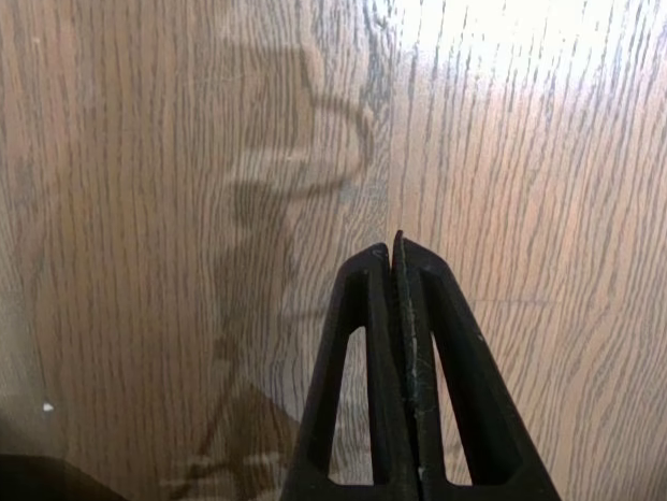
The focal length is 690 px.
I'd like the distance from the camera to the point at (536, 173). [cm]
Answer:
The point at (536, 173) sits about 44.7 cm away.
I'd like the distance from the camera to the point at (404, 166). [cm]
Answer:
The point at (404, 166) sits about 44.6 cm away.
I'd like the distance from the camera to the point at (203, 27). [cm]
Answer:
The point at (203, 27) sits about 41.8 cm away.
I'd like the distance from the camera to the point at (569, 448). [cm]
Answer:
The point at (569, 448) sits about 51.9 cm away.
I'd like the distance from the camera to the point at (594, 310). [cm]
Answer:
The point at (594, 310) sits about 47.9 cm away.
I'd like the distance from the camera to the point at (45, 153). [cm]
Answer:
The point at (45, 153) sits about 44.5 cm away.
